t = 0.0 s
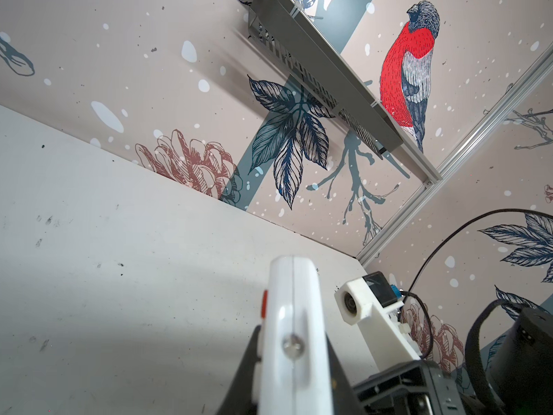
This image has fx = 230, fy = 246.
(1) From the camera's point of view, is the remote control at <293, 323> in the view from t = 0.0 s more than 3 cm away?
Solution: Yes.
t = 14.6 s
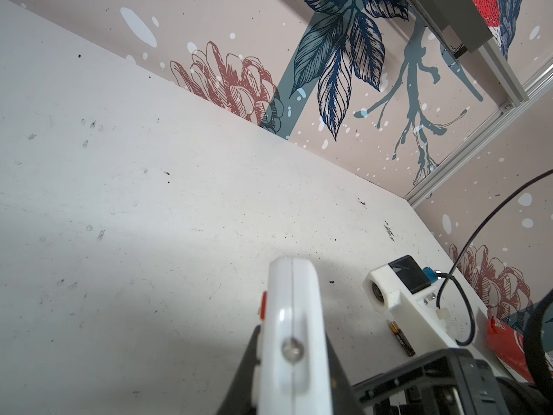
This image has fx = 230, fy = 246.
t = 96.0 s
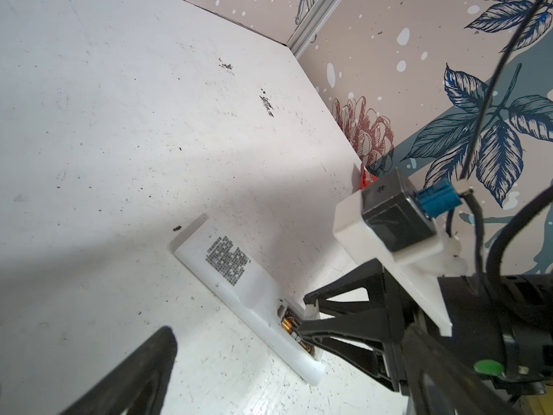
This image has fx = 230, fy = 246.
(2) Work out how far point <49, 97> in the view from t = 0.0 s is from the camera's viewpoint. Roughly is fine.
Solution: 44 cm.
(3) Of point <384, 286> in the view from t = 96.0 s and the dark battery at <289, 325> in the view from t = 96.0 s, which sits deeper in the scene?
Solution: The dark battery at <289, 325> in the view from t = 96.0 s.
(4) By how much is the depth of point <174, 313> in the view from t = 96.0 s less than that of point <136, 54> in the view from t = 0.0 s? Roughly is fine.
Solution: 25 cm.
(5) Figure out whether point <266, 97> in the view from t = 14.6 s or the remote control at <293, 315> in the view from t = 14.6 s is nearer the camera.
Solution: The remote control at <293, 315> in the view from t = 14.6 s.
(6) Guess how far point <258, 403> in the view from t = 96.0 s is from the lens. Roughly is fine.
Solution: 20 cm.
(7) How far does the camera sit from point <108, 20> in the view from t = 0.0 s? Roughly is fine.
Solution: 41 cm.
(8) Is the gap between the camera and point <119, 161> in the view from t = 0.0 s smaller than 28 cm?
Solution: No.
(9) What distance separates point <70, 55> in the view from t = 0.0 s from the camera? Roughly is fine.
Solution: 42 cm.
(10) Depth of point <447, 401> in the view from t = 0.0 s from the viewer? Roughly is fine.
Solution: 13 cm.
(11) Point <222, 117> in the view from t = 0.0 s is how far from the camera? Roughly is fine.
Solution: 55 cm.
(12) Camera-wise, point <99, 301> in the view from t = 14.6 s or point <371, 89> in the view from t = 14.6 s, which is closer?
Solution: Point <99, 301> in the view from t = 14.6 s.
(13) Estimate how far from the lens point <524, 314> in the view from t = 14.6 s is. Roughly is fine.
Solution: 56 cm.
